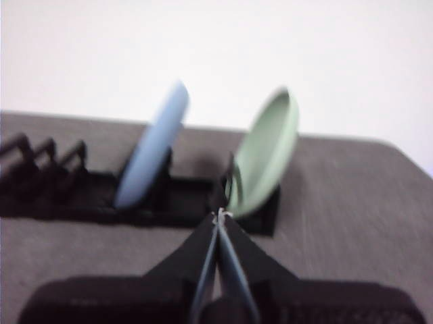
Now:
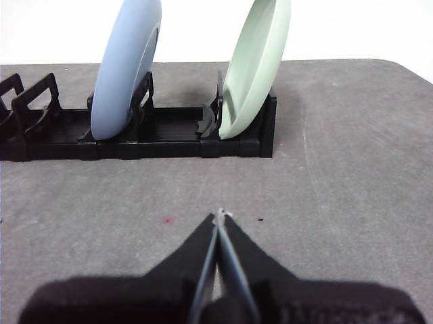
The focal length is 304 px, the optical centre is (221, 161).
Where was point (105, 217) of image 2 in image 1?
hidden
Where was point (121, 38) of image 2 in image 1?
[152, 133]
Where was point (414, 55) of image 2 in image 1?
[411, 139]
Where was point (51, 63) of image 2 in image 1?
[77, 113]
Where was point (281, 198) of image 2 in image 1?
hidden
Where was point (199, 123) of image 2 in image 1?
[209, 196]
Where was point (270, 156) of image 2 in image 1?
[271, 235]
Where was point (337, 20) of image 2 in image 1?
[340, 103]
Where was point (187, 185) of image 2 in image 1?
hidden
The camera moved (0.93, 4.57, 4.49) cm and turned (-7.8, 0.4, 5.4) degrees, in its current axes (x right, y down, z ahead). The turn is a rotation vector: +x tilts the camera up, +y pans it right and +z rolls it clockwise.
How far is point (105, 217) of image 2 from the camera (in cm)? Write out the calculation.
Match in image 1: hidden, so can't triangulate
Depth ≈ 29.9 cm
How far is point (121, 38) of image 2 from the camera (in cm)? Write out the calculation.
Match in image 1: (152, 133)
Lens distortion: small
With the camera's turn undone = (152, 133) rotated by (7.8, -0.4, -5.4) degrees = (144, 97)
Disparity in y = 97 - 38 = 59 px
Pixels from centre = 97 - 161 = -64 px
Depth = (focal length * move down - pixels from centre * move ahead) / disparity = (304 * 4.57 - (-64) * 4.49) / 59 = (1389.28 - (-287.36)) / 59 = 1676.64 / 59 = 28.4 cm
